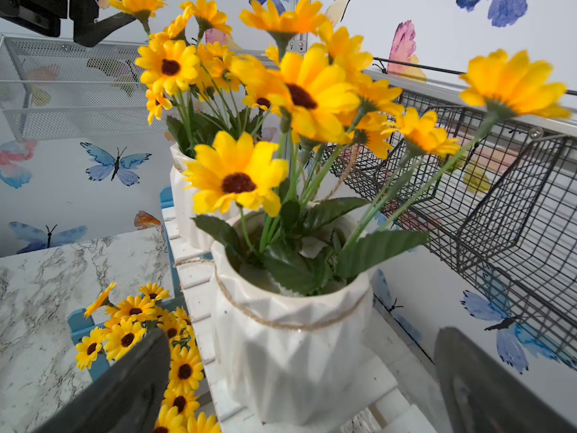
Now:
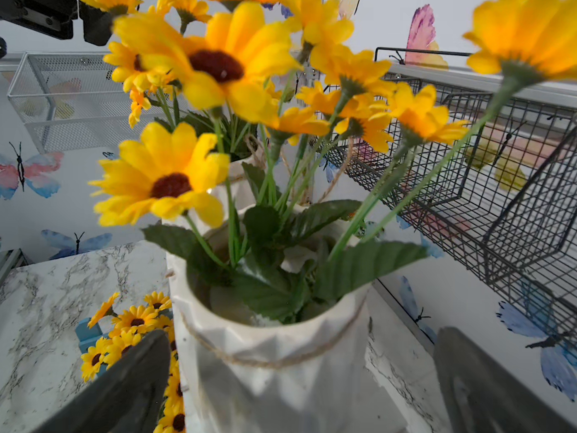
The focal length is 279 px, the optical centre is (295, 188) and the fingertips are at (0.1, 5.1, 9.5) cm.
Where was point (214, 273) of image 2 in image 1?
[244, 257]
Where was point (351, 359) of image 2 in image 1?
[362, 325]
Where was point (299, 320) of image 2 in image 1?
[324, 292]
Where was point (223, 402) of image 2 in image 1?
[259, 362]
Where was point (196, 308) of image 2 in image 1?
[242, 283]
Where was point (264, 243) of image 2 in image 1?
[285, 233]
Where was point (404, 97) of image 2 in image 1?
[410, 118]
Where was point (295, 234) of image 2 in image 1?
[307, 226]
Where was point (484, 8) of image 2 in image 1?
[476, 60]
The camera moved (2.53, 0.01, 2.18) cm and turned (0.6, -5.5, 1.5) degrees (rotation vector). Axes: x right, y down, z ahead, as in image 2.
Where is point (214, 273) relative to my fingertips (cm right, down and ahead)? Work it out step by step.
In image 1: (244, 257)
Lens distortion: small
Without the rotation = (244, 257) rotated by (-0.6, 5.5, -1.5) degrees = (273, 260)
Parallax in x = 273 − 214 = 59 px
Pixels from centre = 273 − 295 = -22 px
Depth = (focal length × move right − pixels from centre × move ahead) / parallax = (279 × 2.53 − (-22) × 2.18) / 59 = (705.87 − (-47.96)) / 59 = 753.83 / 59 = 12.8 cm
Right of the camera ≈ -3.8 cm
Down from the camera ≈ 3.7 cm
Offset = (right, down, depth) − fingertips = (-3.8, 3.7, 12.8) − (0.1, 5.1, 9.5) = (-3.9, -1.4, 3.3) cm
Between the fingers? no
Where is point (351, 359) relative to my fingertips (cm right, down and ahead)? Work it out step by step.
In image 1: (362, 325)
Lens distortion: small
Without the rotation = (362, 325) rotated by (-0.6, 5.5, -1.5) degrees = (395, 330)
Parallax in x = 395 − 351 = 44 px
Pixels from centre = 395 − 295 = 100 px
Depth = (focal length × move right − pixels from centre × move ahead) / parallax = (279 × 2.53 − 100 × 2.18) / 44 = (705.87 − 218) / 44 = 487.87 / 44 = 11.1 cm
Right of the camera ≈ 2.2 cm
Down from the camera ≈ 6.4 cm
Offset = (right, down, depth) − fingertips = (2.2, 6.4, 11.1) − (0.1, 5.1, 9.5) = (2.1, 1.3, 1.6) cm
Between the fingers? no
